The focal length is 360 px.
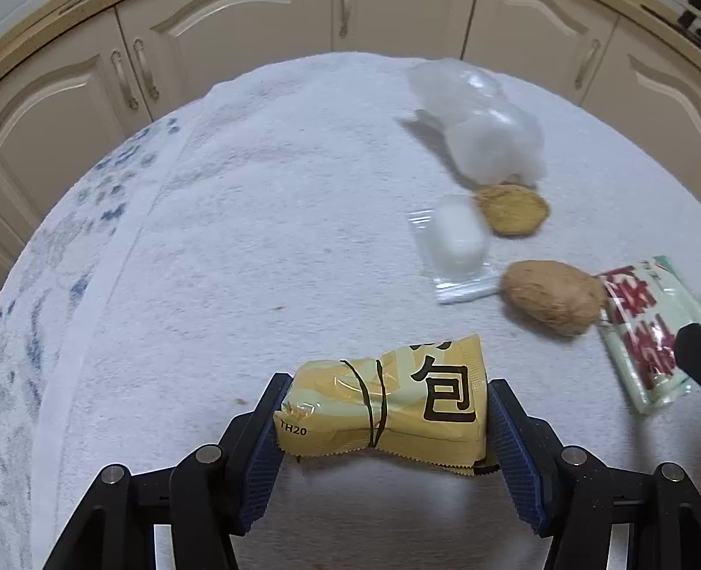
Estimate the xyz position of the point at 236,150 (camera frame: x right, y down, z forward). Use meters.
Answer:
(-0.070, -0.081, 0.203)

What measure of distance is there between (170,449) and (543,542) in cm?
15.0

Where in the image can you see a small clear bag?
[454,246]

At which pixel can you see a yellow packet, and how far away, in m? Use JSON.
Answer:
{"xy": [388, 405], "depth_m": 0.100}

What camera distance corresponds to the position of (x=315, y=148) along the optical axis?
0.665ft

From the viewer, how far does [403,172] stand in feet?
0.634

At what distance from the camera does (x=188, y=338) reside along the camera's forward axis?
5.73 inches

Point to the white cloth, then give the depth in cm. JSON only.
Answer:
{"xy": [214, 235], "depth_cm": 17.3}

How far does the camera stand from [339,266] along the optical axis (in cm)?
16.3

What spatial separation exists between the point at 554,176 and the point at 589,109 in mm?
670

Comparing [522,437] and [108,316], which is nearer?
[522,437]

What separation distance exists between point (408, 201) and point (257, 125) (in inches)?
4.45

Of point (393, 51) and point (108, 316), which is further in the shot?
point (393, 51)

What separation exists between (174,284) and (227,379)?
0.183ft

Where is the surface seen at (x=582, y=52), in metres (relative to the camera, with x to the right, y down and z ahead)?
(0.483, -0.514, 0.545)

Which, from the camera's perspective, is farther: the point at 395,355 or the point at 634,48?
the point at 634,48

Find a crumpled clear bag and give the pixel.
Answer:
(480, 125)

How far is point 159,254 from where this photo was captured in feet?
0.553

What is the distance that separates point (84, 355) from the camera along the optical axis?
141mm

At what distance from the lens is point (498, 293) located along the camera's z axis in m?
0.155

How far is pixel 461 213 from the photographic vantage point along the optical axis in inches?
6.25
